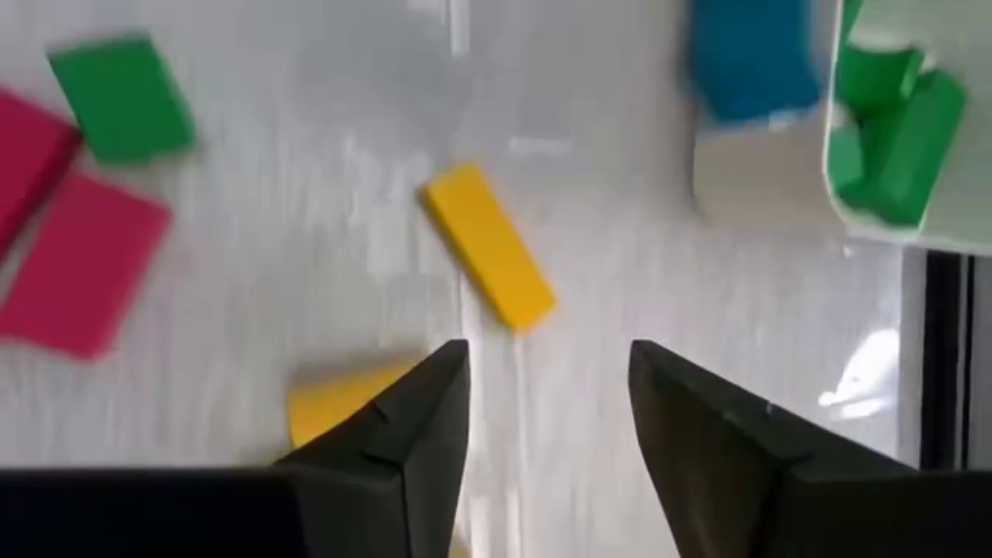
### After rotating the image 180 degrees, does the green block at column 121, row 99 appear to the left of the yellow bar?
no

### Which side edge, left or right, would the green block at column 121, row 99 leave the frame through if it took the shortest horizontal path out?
left

